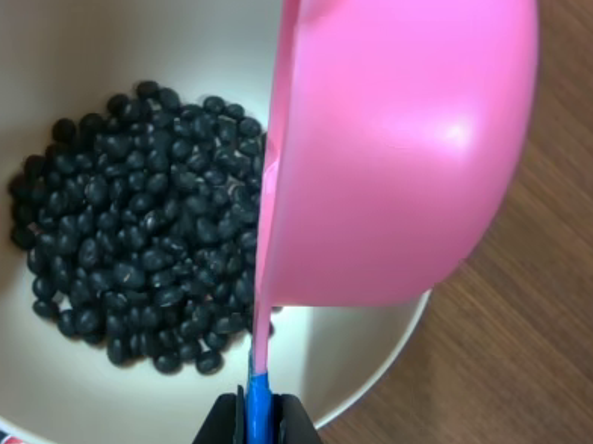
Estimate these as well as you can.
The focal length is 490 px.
From the tips of the fingers, how far is it to the bowl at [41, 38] (cm)?
Answer:
15.1 cm
Looking at the gripper, is the pink scoop off to its left or its right?
Answer:
right
